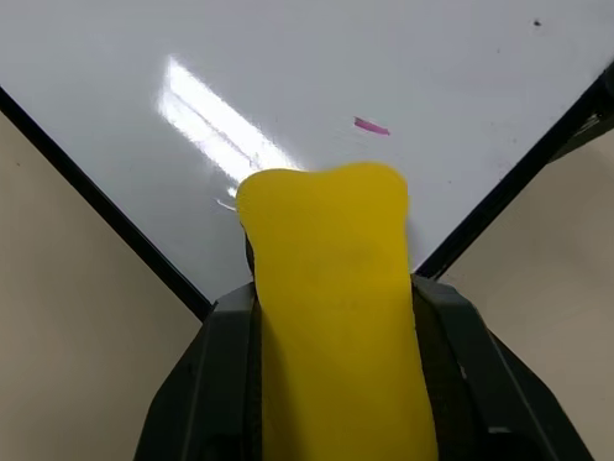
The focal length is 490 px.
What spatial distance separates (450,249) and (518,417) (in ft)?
0.174

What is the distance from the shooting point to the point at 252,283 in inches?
3.80

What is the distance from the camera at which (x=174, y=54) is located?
128 millimetres

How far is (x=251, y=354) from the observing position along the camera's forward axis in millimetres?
74

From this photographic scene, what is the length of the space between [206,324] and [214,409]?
20 millimetres

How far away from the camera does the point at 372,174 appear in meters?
0.101

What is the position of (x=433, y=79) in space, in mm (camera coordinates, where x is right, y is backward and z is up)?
(31, -122, 37)

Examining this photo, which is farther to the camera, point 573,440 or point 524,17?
point 524,17

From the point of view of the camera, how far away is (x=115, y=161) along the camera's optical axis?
0.119 meters

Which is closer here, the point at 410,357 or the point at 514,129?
the point at 410,357

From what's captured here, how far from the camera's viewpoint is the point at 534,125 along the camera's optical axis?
116 millimetres

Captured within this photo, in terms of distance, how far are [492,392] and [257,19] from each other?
0.107m

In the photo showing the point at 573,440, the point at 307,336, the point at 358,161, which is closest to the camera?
the point at 573,440

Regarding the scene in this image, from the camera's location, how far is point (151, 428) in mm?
61

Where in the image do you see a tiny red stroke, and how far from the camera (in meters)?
[372, 125], 0.121 meters

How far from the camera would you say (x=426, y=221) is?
113 millimetres

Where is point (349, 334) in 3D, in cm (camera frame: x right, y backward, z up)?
(0.7, -8.5, -1.8)

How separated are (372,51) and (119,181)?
0.233 ft
